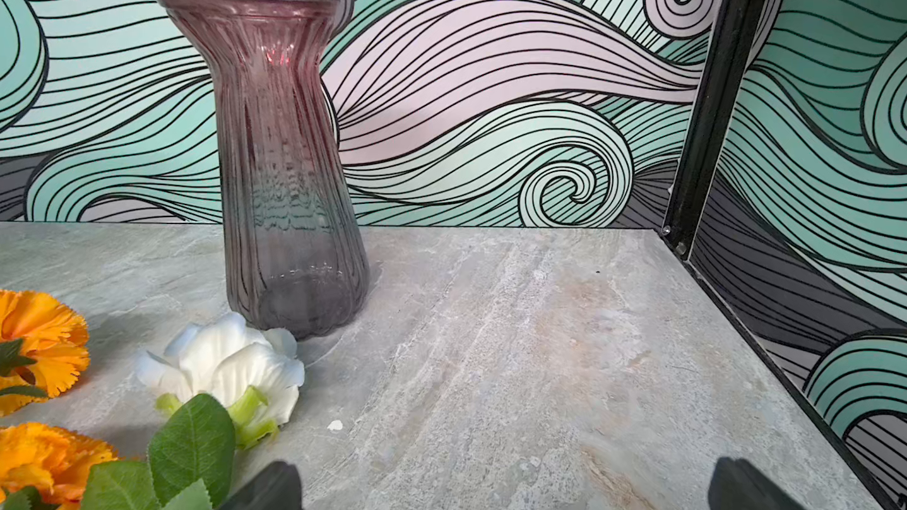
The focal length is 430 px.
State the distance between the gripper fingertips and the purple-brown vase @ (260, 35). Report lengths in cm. 24.6 cm
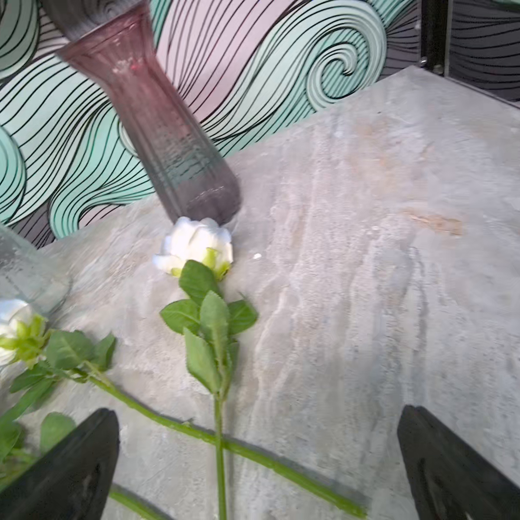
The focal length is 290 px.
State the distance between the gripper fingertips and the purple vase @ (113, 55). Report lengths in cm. 29.3 cm
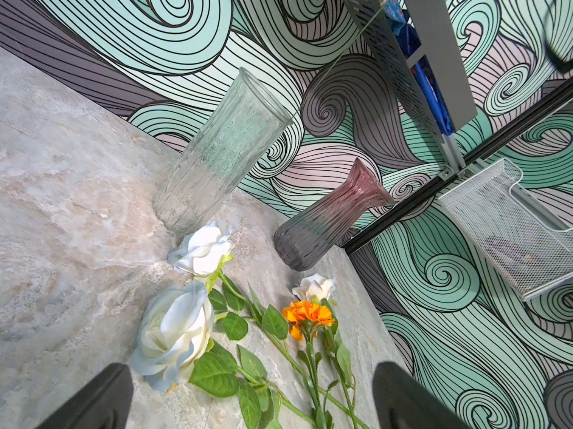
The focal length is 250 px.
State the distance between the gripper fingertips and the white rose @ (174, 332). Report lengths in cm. 12.9 cm
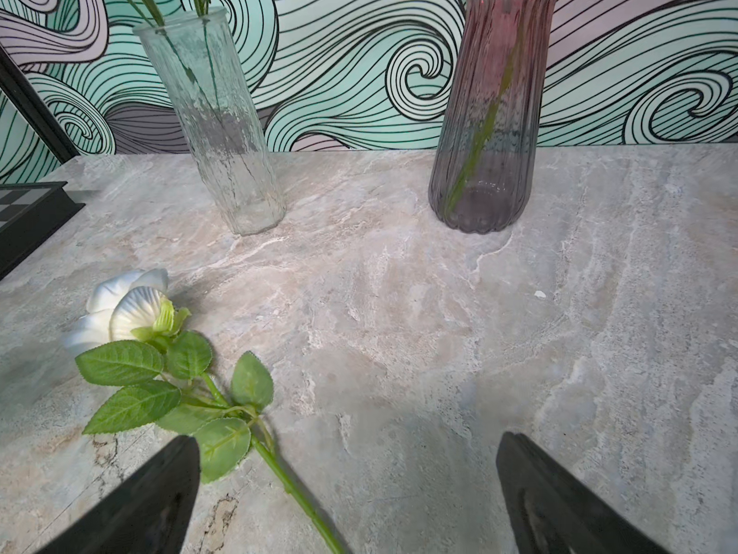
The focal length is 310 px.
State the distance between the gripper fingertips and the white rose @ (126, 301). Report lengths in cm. 23.8 cm
